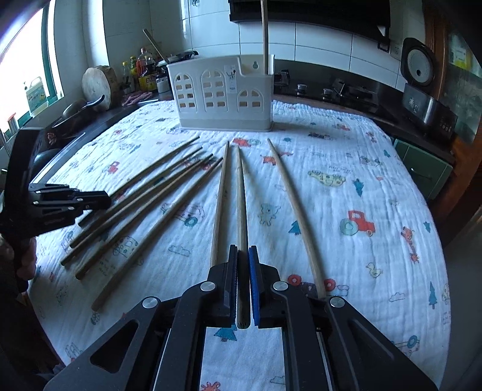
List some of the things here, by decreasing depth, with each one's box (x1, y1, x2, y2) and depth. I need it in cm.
- gas stove: [274, 71, 398, 124], 61.8 cm
- white plastic basket: [167, 55, 274, 131], 27.0 cm

